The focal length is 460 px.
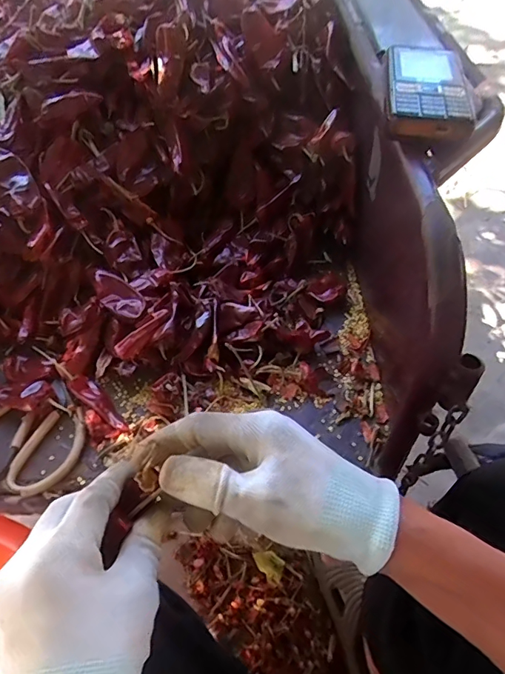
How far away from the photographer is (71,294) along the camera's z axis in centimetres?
51.1

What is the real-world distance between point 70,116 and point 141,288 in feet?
0.686

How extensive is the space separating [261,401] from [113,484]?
209mm

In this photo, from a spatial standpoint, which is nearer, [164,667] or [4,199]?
[164,667]

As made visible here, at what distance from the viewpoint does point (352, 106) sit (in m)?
0.543

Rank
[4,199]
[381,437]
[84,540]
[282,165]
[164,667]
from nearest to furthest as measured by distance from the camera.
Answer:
[84,540], [164,667], [381,437], [4,199], [282,165]

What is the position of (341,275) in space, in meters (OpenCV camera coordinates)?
(0.111, -0.076, 0.571)

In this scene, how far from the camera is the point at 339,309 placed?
1.729 feet

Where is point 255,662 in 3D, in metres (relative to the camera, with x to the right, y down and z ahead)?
(0.004, 0.467, 0.656)

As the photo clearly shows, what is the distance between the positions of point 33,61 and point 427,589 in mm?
625

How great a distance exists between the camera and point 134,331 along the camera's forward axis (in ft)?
1.517

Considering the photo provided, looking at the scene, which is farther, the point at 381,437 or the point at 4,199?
the point at 4,199

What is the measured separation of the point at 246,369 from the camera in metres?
0.459

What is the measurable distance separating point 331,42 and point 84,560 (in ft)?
1.899

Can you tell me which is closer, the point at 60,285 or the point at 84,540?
the point at 84,540

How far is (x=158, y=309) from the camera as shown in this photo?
1.598 feet

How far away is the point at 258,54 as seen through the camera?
534mm

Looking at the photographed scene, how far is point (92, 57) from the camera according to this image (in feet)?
1.710

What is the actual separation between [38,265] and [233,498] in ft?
1.252

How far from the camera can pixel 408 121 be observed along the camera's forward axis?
1.014 ft

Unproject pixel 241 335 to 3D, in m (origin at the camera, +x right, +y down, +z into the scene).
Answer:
(-0.011, -0.001, 0.481)

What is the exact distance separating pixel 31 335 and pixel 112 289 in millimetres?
101

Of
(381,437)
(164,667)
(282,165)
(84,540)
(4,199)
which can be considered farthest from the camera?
(282,165)
